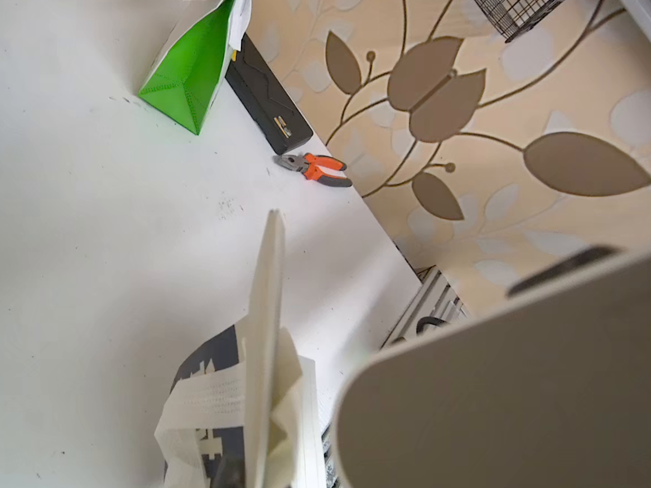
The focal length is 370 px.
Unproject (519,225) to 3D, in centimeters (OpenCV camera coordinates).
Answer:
(31.2, -2.7, 70.0)

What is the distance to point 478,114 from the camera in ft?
2.181

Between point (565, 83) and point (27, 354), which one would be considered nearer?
point (27, 354)

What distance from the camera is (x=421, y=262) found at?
0.813 meters

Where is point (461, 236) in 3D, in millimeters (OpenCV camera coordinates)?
(241, -10, 752)

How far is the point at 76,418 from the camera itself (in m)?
0.294

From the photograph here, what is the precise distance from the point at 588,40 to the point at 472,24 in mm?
142

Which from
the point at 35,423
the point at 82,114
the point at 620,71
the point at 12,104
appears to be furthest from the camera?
the point at 620,71

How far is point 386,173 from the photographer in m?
0.772

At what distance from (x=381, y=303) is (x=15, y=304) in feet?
1.664

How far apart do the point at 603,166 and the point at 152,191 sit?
0.625 meters

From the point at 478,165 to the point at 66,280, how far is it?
0.640 meters

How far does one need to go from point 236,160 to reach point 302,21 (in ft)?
1.117

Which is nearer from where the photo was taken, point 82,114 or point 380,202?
point 82,114

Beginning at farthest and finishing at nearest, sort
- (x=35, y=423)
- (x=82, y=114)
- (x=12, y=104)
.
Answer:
(x=82, y=114) → (x=12, y=104) → (x=35, y=423)

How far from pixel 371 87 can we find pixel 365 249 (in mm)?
281

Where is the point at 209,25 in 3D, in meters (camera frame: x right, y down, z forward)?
(-0.136, -0.236, 0.427)

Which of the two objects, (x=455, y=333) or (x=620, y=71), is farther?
(x=620, y=71)

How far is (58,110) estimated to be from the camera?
0.399 m

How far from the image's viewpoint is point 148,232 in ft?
1.356

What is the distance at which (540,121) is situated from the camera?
633mm

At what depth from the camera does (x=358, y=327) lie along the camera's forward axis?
0.580m

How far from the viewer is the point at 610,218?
2.098ft
